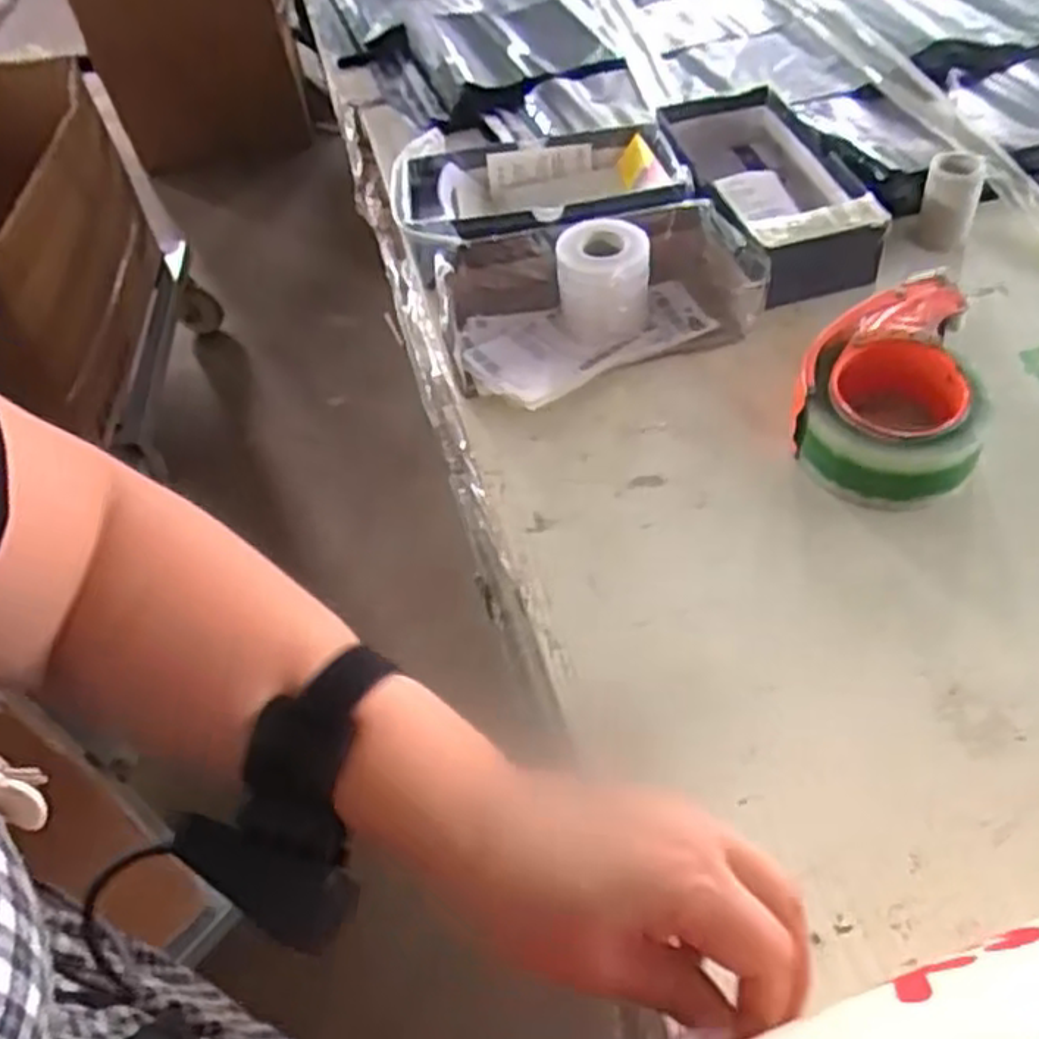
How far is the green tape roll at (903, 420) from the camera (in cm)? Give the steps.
Edges: (800, 420), (986, 420)
Physical size ≈ 11.3 cm
Size in pixels = 986 − 800 = 186 px
Focal length ≈ 930 px
Distance from the camera = focal length × physical size / size in pixels = 930 × 11.3 / 186 = 56.5 cm
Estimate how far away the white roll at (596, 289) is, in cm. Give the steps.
Edges: (602, 217), (602, 345)
Physical size ≈ 9.3 cm
Size in pixels = 345 − 217 = 128 px
Distance from the camera = focal length × physical size / size in pixels = 930 × 9.3 / 128 = 67.6 cm
